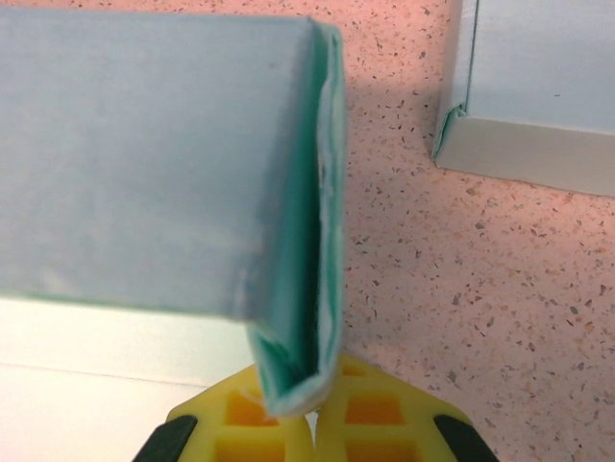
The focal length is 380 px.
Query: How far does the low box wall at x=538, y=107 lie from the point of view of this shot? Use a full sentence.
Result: The z-distance from the camera to the low box wall at x=538, y=107 is 14.2 centimetres.
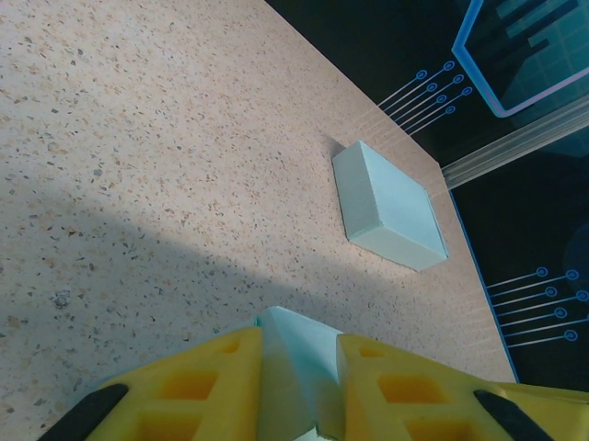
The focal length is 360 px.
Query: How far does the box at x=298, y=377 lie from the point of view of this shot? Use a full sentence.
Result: The z-distance from the camera to the box at x=298, y=377 is 9.3 centimetres.
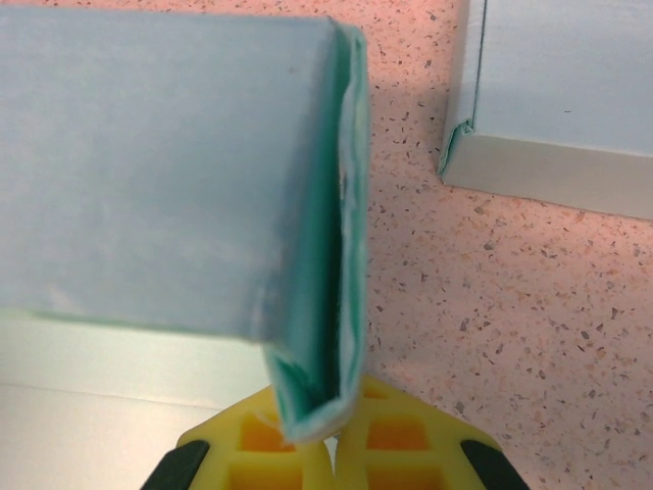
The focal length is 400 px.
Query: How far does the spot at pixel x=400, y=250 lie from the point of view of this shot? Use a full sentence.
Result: The z-distance from the camera to the spot at pixel x=400, y=250 is 17.5 centimetres.
